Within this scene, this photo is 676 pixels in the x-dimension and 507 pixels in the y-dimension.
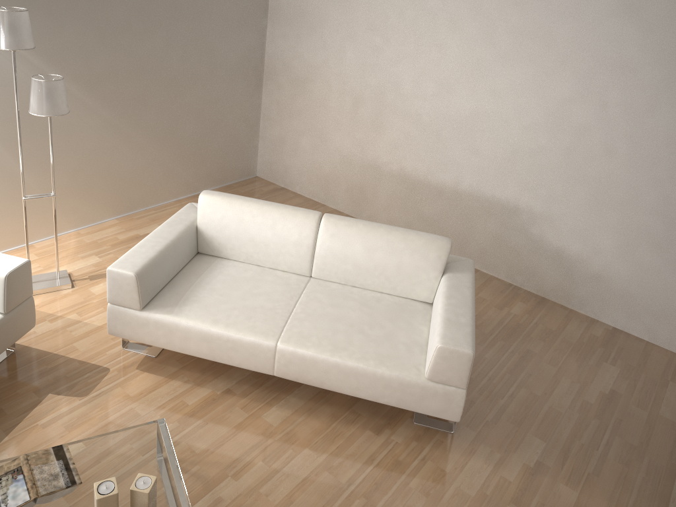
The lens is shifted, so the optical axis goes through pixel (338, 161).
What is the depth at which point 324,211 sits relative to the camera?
200 inches

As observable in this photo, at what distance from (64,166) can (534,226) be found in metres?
3.32

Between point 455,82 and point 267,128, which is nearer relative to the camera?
point 455,82

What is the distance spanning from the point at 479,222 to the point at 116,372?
2.65 metres

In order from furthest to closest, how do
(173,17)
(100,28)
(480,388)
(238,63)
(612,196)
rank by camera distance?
(238,63)
(173,17)
(100,28)
(612,196)
(480,388)

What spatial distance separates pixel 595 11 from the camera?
11.6 ft

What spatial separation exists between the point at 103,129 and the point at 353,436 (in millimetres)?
2770

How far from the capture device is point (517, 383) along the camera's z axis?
10.5 feet

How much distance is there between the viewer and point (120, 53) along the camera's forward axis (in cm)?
413

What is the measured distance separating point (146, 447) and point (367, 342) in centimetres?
105

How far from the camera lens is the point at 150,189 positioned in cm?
470

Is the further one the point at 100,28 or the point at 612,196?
the point at 100,28

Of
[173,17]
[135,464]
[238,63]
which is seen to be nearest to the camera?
[135,464]

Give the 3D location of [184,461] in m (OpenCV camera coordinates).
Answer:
(-0.66, 1.29, 2.48)

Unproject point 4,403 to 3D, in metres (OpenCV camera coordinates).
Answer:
(-1.54, 1.12, 2.66)

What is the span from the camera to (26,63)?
11.9 ft

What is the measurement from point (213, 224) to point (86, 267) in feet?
3.67

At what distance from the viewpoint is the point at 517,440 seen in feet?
9.21

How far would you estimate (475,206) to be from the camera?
4.30 meters

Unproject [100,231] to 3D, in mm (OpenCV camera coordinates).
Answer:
(-1760, 522, 4287)

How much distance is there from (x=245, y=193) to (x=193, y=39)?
4.76ft

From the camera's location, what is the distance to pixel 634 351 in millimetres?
3616

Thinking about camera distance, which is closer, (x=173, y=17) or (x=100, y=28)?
(x=100, y=28)
